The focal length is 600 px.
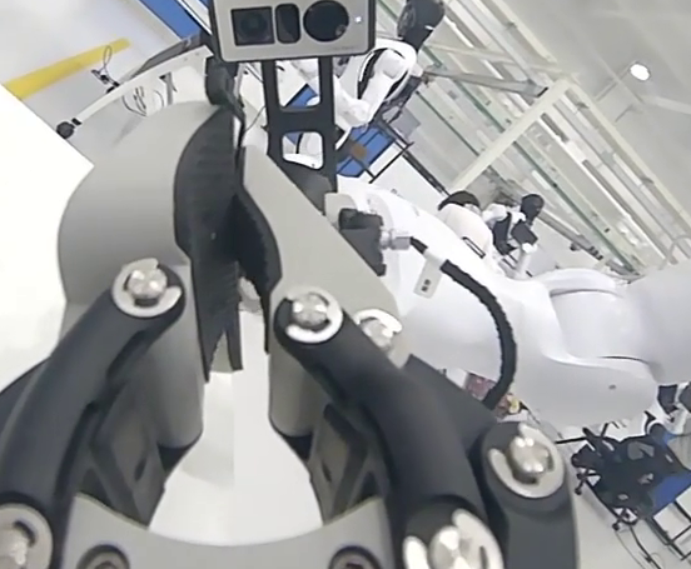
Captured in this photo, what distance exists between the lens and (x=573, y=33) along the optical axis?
550.3cm

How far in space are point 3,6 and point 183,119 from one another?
331.4 cm

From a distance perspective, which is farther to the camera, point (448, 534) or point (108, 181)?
point (108, 181)

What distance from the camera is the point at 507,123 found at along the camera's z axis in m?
5.76

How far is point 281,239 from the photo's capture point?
106mm

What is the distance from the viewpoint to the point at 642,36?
528.5cm

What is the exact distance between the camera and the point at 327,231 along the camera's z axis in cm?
11.0

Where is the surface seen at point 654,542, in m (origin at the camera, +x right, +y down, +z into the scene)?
(2.614, 2.186, 6.096)

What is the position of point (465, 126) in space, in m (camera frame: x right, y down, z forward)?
(1.153, -1.501, 5.863)

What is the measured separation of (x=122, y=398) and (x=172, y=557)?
0.02 meters

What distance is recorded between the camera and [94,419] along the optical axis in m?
0.08

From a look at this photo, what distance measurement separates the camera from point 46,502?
6.6 cm

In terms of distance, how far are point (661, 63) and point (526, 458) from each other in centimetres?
627.3

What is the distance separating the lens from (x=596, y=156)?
5.82 meters

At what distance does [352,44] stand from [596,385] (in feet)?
1.30

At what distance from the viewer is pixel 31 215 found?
17.98 inches

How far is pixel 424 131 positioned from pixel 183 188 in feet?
20.10

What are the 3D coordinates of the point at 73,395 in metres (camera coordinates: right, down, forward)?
(-0.034, 0.015, 0.075)

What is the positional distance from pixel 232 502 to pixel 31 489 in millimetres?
389
